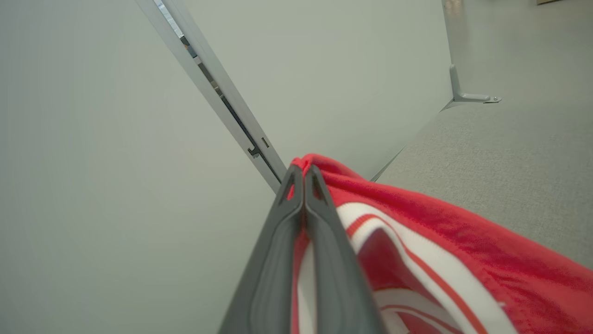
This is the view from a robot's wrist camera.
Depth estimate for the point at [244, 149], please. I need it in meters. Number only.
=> 0.627
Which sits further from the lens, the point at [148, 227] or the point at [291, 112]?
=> point at [291, 112]
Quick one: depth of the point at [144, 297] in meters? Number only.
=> 0.556
